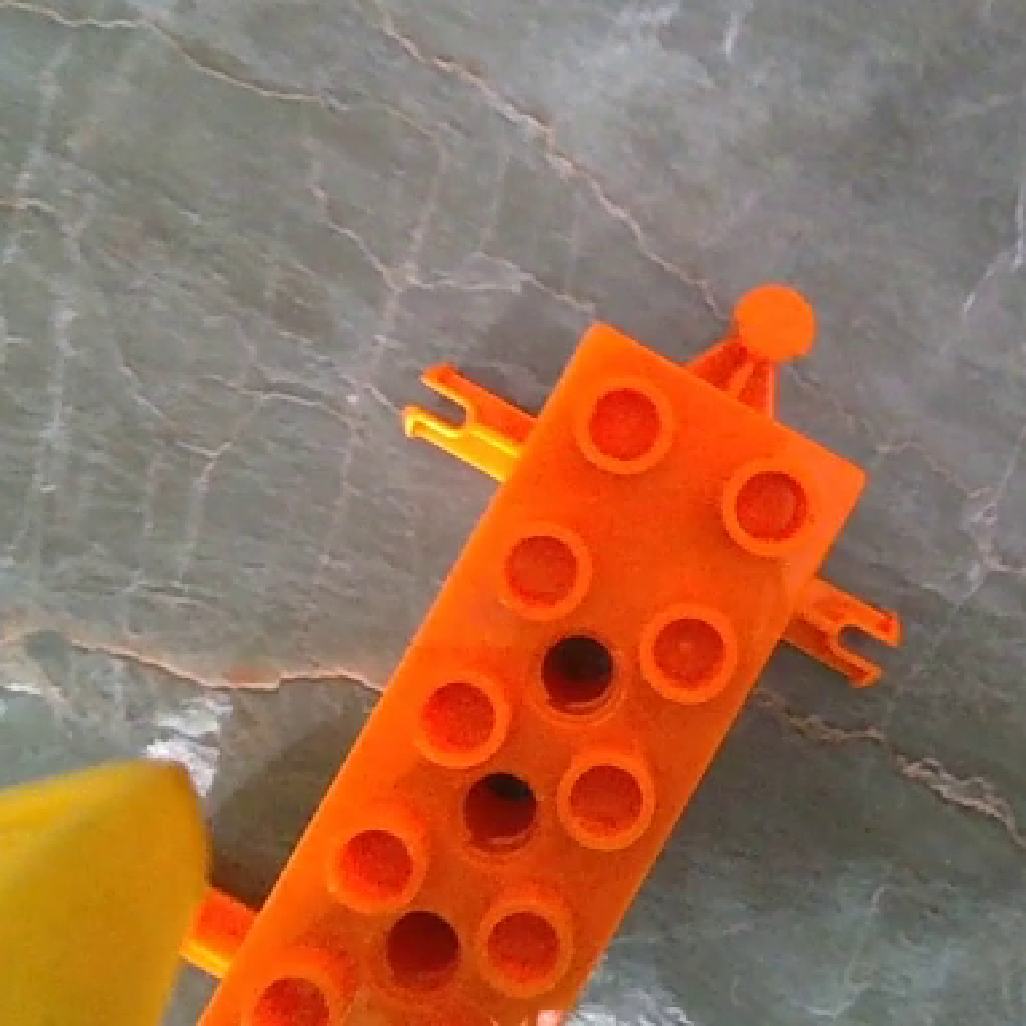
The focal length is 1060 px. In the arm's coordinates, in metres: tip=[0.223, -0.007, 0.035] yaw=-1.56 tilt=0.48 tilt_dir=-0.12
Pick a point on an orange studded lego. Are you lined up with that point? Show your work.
Orange studded lego: pixel (636, 571)
Spot straight below the gripper: (657, 796)
Gap right in the image: about -0.001 m
Gap up in the image: about 0.022 m
Image right, in the arm's axes = (cos(yaw), sin(yaw)) = (cos(-1.56), sin(-1.56)) = (0.011, -1.000)
Image up, in the arm's axes = (-sin(yaw), cos(yaw)) = (1.000, 0.011)
Move = gap right * image right + gap up * image up = -0.001 * (0.011, -1.000) + 0.022 * (1.000, 0.011) = (0.022, 0.001) m
Target = tip + move = (0.223, -0.007) + (0.022, 0.001) = (0.245, -0.006) m
Distance to move = sqrt(0.022^2 + 0.001^2) = 0.022 m
Lined up (within 0.02 m)? 0.022 >= 0.02, so no
